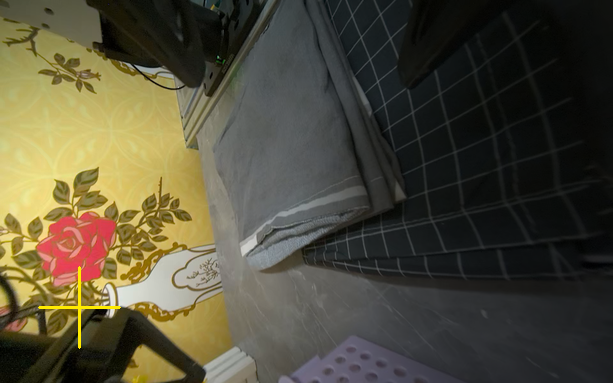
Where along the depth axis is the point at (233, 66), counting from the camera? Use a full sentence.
In camera coordinates, the point at (233, 66) has a depth of 332 millimetres.
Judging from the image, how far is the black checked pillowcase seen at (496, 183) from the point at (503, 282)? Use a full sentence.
A straight line from the black checked pillowcase seen at (496, 183) to the point at (503, 282) would be 64 millimetres long.
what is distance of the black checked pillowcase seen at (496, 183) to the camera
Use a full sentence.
The camera is separated from the black checked pillowcase seen at (496, 183) by 101 millimetres.
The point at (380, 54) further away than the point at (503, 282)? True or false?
true
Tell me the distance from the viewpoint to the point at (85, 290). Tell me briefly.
The point at (85, 290) is at a depth of 416 millimetres.
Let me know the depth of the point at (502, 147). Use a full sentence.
Looking through the camera, the point at (502, 147) is about 100 millimetres away.
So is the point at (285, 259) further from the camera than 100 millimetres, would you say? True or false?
true
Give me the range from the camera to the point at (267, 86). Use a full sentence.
The point at (267, 86) appears at a camera distance of 238 millimetres.
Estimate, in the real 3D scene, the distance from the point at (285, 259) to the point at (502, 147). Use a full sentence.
The Euclidean distance from the point at (285, 259) to the point at (502, 147) measures 246 millimetres.
